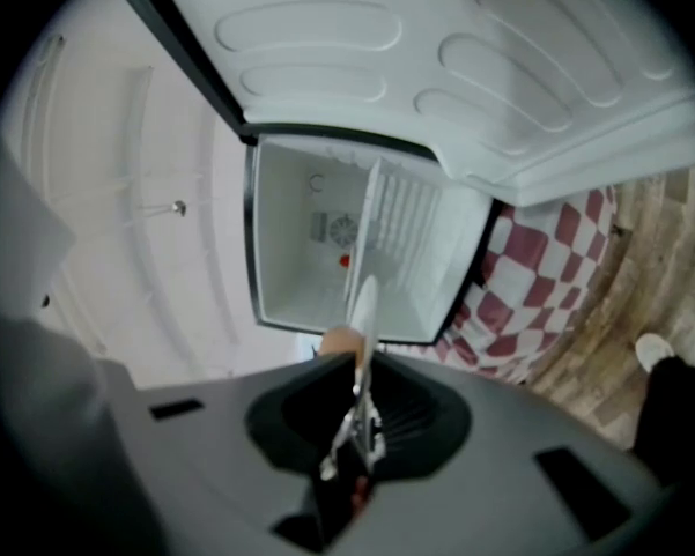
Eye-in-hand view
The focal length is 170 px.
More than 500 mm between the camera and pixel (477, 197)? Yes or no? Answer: No.
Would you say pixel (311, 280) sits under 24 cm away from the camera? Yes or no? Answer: No.
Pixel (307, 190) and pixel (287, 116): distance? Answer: 29.3 cm.
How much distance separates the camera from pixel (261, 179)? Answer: 25.5 cm.
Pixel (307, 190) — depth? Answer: 43.5 cm.
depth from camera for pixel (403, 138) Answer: 15.5 cm.
